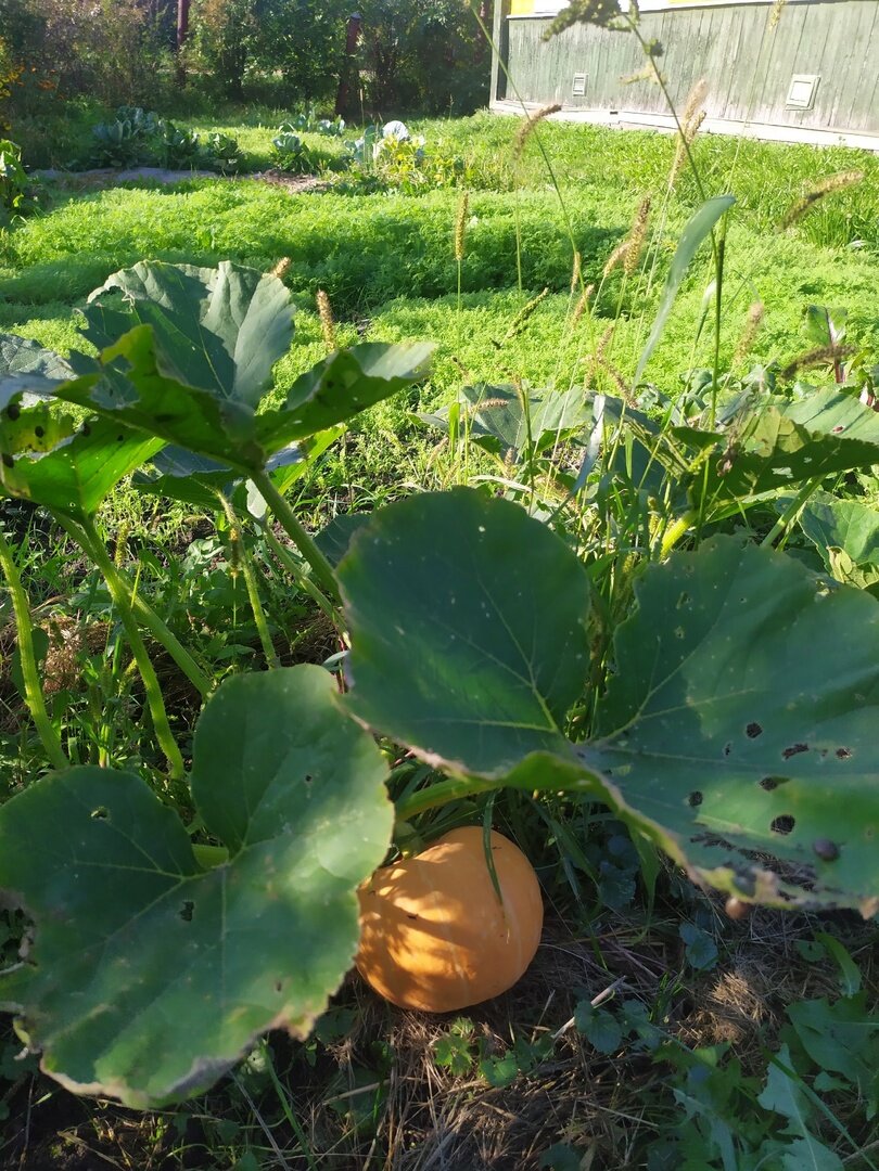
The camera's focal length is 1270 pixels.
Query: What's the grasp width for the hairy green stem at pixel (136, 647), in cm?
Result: 1.5
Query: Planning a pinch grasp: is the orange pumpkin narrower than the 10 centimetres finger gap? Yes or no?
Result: no
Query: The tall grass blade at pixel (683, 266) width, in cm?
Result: 1.5
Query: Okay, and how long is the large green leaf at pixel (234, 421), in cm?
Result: 32.6
